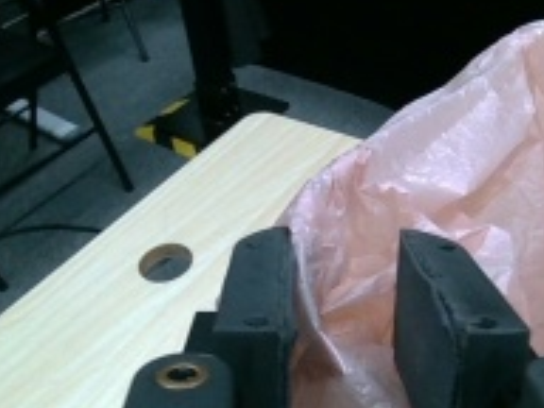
How far is the spot at [222, 256] to the spot at [128, 46]?
Options: 12.0 ft | 6.5 ft | 3.5 ft
Answer: 6.5 ft
How far is the spot at [117, 15] to the spot at [83, 171]?
Options: 1.6 ft | 3.4 ft
Answer: 3.4 ft
How far is the spot at [106, 4] to the spot at [304, 143]?
Options: 4.9 ft | 7.2 ft | 10.5 ft | 15.5 ft
Answer: 7.2 ft
From where this photo was taken, how far away is the spot at [117, 15]?
Options: 8.5 ft | 14.0 ft
Answer: 8.5 ft
Quick one: the spot at [304, 143] or the spot at [106, 4], which is farther out from the camera?
Options: the spot at [304, 143] | the spot at [106, 4]
Answer: the spot at [106, 4]
Of the spot at [222, 256] and the spot at [225, 60], which has the smaller depth?
Options: the spot at [222, 256] | the spot at [225, 60]
Answer: the spot at [222, 256]
How far away from the viewer does the spot at [83, 171] sit?
Options: 5.9 ft | 11.1 ft | 1.7 ft | 3.1 ft
Answer: 5.9 ft
What's the camera depth reading for the spot at [128, 46]?
Options: 3.8 ft | 7.8 ft
Answer: 7.8 ft
